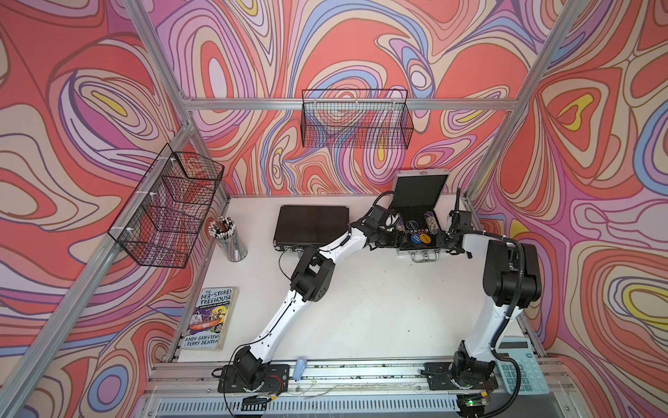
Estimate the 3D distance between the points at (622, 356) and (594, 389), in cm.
14.7
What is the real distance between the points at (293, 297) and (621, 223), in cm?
80.7
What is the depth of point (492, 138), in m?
1.032
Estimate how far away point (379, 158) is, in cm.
112.1
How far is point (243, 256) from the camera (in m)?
0.998
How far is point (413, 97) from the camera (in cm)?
91.9
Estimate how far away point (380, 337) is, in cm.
82.6
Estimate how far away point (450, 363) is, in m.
0.766
